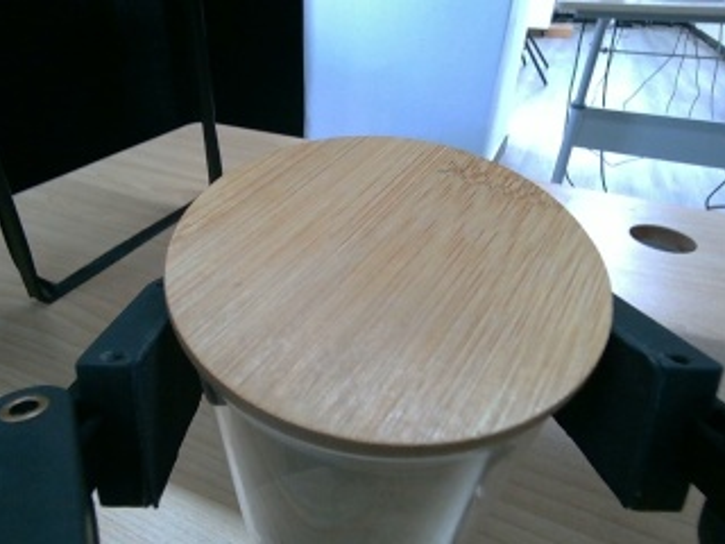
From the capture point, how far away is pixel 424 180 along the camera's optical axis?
0.083 m

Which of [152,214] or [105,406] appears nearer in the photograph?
[105,406]

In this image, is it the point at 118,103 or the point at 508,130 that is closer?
the point at 118,103

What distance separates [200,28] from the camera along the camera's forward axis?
385 millimetres

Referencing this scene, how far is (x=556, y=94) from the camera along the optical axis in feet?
11.928

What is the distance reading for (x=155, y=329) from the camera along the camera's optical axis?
70 mm

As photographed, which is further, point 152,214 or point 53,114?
point 53,114

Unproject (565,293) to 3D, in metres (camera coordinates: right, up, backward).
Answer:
(0.027, -0.003, -0.067)

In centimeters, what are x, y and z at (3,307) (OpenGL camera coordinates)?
(-23.3, -2.3, -30.1)

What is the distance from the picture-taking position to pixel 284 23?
1.518 metres

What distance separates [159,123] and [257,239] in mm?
1614

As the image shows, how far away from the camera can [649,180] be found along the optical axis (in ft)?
7.585

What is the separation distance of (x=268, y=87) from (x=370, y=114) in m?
0.442

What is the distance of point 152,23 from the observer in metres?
1.353

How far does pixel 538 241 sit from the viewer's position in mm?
75

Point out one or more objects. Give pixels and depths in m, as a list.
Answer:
- bamboo lid [388,282]: 0.065 m

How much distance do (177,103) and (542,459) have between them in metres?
1.572

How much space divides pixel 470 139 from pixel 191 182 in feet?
4.951
